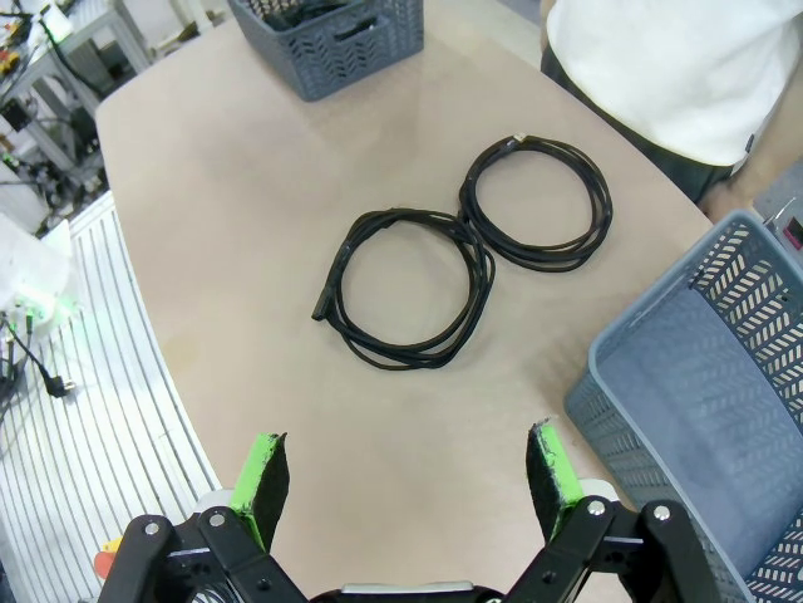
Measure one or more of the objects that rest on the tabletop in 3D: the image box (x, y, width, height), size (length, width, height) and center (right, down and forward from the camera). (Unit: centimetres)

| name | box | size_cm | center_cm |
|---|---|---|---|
| coiled black cable | [312, 209, 184, 162] | [16.5, 15.5, 2.9] | [0.6, -1.8, 43.5] |
| coiled black cable | [459, 134, 155, 139] | [17.2, 15.8, 1.8] | [15.1, -11.2, 46.5] |

